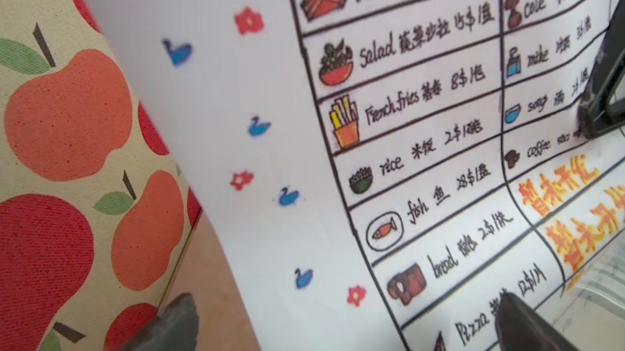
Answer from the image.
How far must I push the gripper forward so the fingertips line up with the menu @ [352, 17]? The menu @ [352, 17] is 0.02 m ahead.
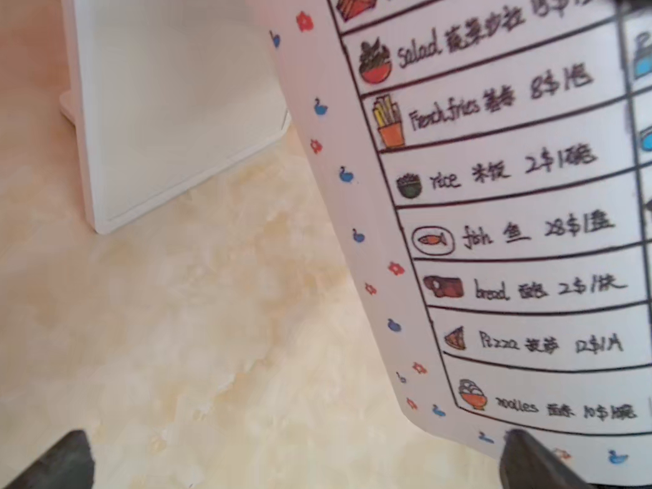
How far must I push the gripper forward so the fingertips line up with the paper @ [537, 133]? The paper @ [537, 133] is 0.06 m ahead.
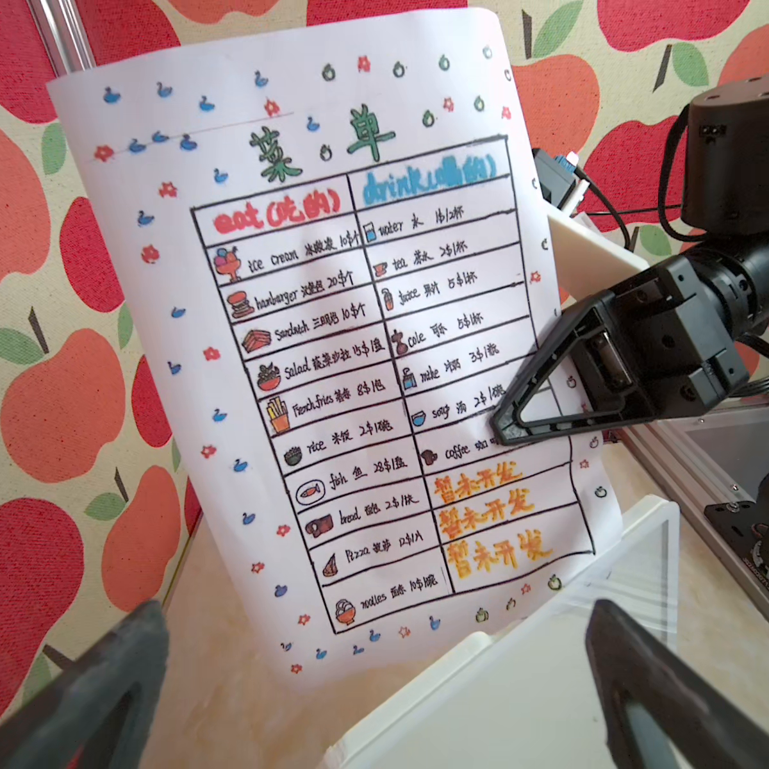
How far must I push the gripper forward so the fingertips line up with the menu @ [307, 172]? The menu @ [307, 172] is 0.12 m ahead.
